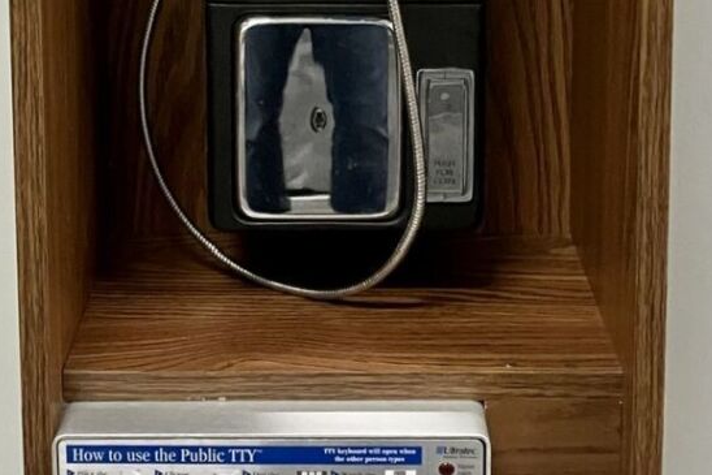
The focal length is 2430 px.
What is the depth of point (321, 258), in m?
1.708
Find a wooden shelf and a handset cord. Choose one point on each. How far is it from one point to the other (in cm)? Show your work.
Wooden shelf: pixel (398, 354), depth ≈ 158.6 cm
Handset cord: pixel (408, 100), depth ≈ 158.6 cm
Difference in the image plane ≈ 16.5 cm
Depth difference = 158.6 − 158.6 = 0.0 cm
Total distance = √(difference in the image plane² + depth difference²) = √(16.5² + 0.0²) = 16.5 cm
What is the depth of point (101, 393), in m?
1.567
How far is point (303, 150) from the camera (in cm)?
162.1
